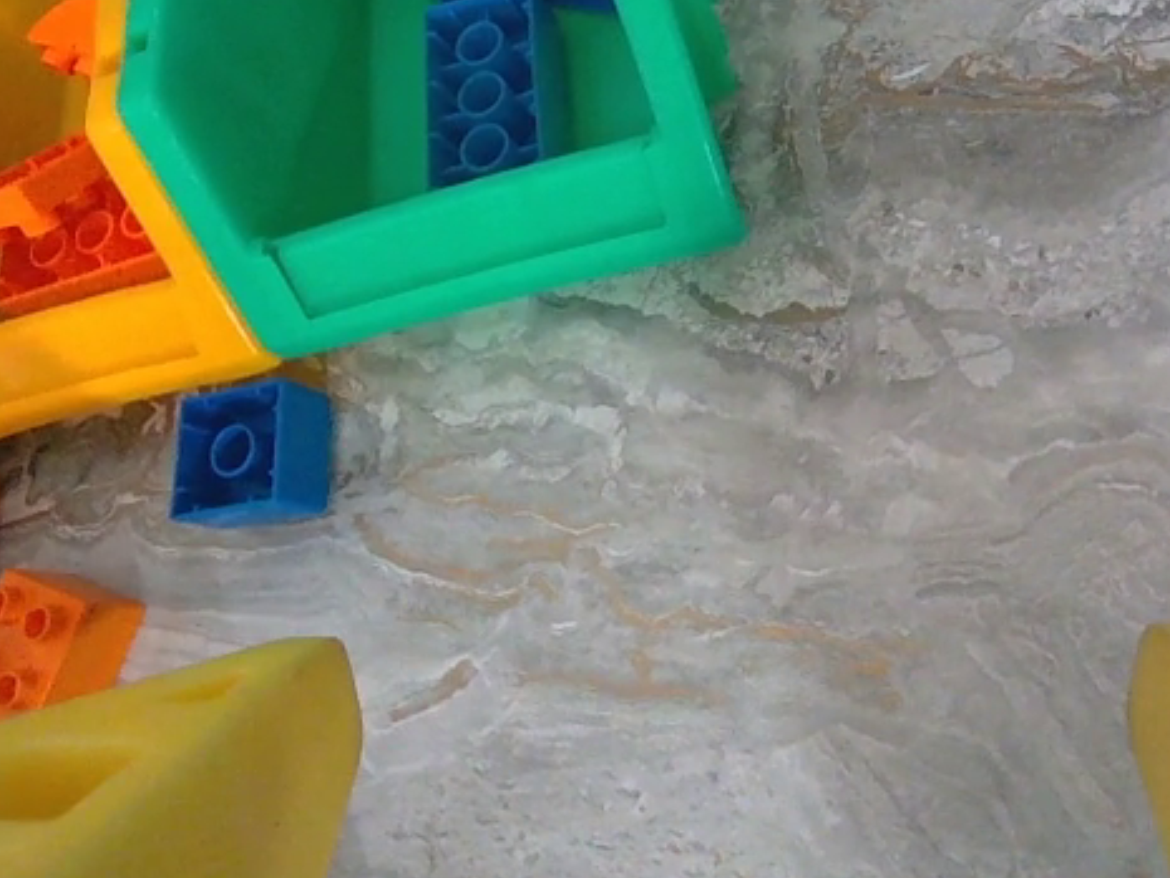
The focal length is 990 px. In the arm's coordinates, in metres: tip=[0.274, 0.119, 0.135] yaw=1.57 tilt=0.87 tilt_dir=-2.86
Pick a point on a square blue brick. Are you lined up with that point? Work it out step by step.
Square blue brick: pixel (252, 444)
Going straight down, the gripper lands at: (926, 690)
Gap right in the image ≈ -0.157 m
Gap up in the image ≈ 0.059 m
Image right, in the arm's axes = (cos(yaw), sin(yaw)) = (cos(1.57), sin(1.57)) = (0.001, 1.000)
Image up, in the arm's axes = (-sin(yaw), cos(yaw)) = (-1.000, 0.001)
Move = gap right × image right + gap up × image up = -0.157 × (0.001, 1.000) + 0.059 × (-1.000, 0.001) = (-0.059, -0.157) m
New position = tip + move = (0.274, 0.119) + (-0.059, -0.157) = (0.215, -0.038) m
Length of the move = √((-0.059)² + (-0.157)²) = 0.168 m
Lined up (within 0.02 m)? 0.168 ≥ 0.02, so no
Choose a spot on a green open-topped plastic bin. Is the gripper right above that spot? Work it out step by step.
Green open-topped plastic bin: pixel (273, 79)
Going straight down, the gripper lands at: (926, 690)
Gap right in the image ≈ -0.143 m
Gap up in the image ≈ 0.145 m
Image right, in the arm's axes = (cos(yaw), sin(yaw)) = (cos(1.57), sin(1.57)) = (0.001, 1.000)
Image up, in the arm's axes = (-sin(yaw), cos(yaw)) = (-1.000, 0.001)
Move = gap right × image right + gap up × image up = -0.143 × (0.001, 1.000) + 0.145 × (-1.000, 0.001) = (-0.145, -0.143) m
New position = tip + move = (0.274, 0.119) + (-0.145, -0.143) = (0.129, -0.024) m
Length of the move = √((-0.145)² + (-0.143)²) = 0.204 m
Lined up (within 0.02 m)? 0.204 ≥ 0.02, so no
